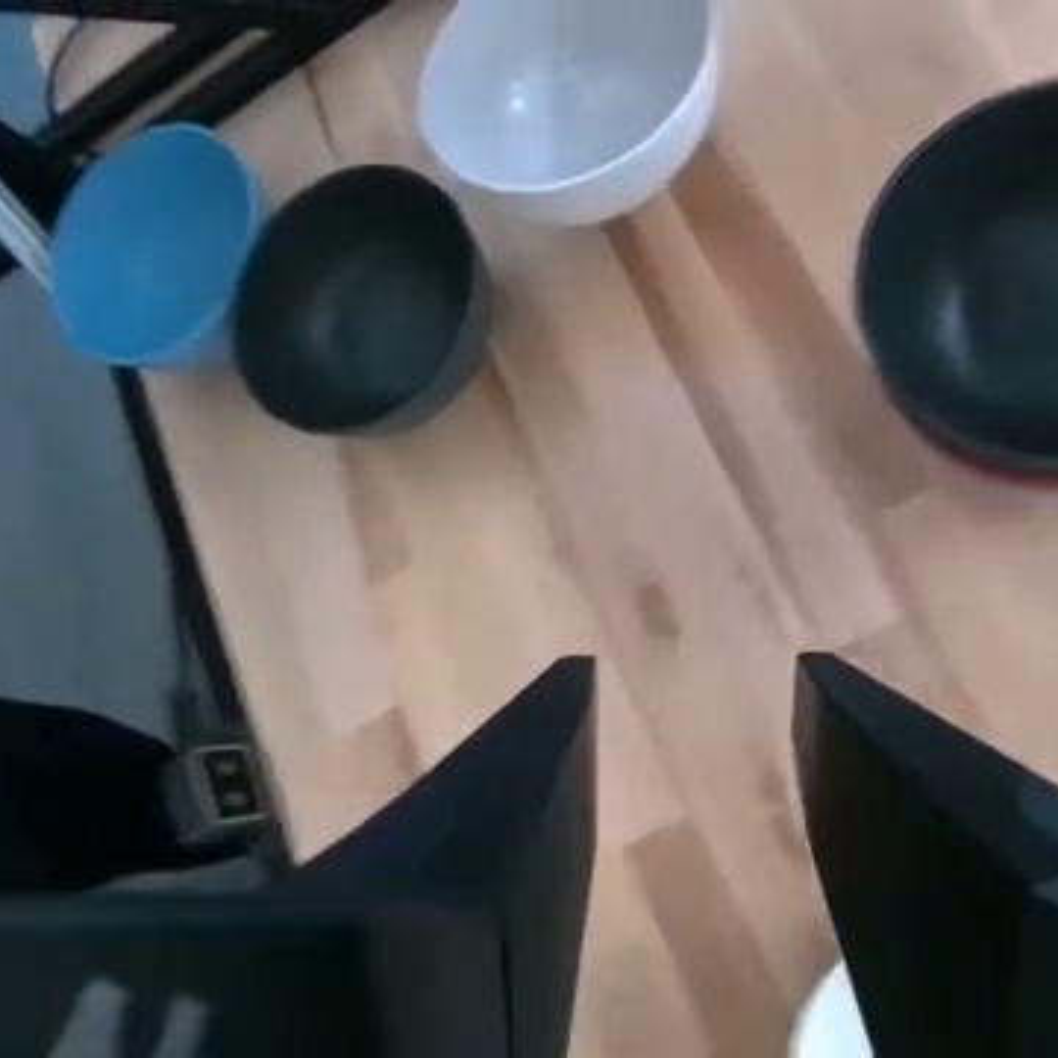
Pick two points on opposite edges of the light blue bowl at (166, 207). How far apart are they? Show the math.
Physical size ≈ 15.1 cm
Edges: (122, 366), (184, 124)
Size in pixels = √((184 − 122)² + (366 − 124)²) = 250 px
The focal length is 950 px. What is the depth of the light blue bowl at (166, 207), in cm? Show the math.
Distance = focal length × physical size ÷ size in pixels = 950 × 15.1 ÷ 250 = 57.4 cm
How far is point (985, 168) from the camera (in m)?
0.406
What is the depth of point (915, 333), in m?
0.418
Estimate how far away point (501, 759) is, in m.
0.078
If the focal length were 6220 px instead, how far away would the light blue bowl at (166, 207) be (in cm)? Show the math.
Distance = focal length × physical size ÷ size in pixels = 6220 × 15.1 ÷ 250 = 375.7 cm
